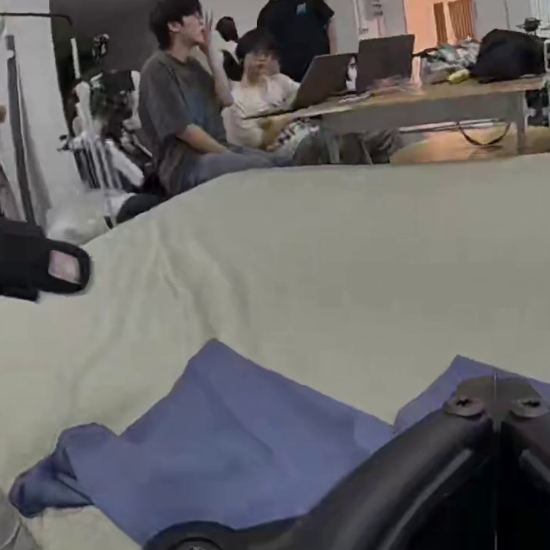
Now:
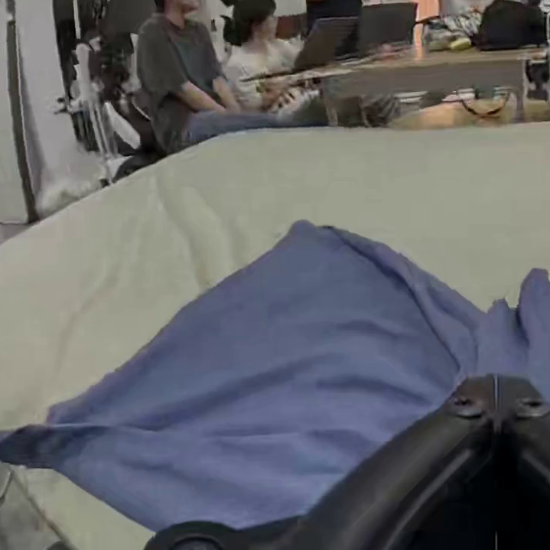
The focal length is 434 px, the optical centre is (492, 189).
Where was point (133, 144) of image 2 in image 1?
[136, 181]
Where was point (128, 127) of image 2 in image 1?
[131, 164]
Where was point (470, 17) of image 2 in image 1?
[468, 48]
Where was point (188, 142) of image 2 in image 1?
[193, 183]
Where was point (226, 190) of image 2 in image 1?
[232, 232]
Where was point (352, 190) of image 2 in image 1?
[357, 230]
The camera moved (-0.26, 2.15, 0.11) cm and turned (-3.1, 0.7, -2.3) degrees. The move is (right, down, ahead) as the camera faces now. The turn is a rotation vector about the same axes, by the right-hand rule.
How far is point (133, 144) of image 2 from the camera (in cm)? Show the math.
Same point in image 1: (136, 181)
Lens distortion: too large to triangulate
Depth by eye ≈ 236.6 cm
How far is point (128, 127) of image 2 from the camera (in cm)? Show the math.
Same point in image 1: (131, 164)
Lens distortion: too large to triangulate
Depth by eye ≈ 231.7 cm
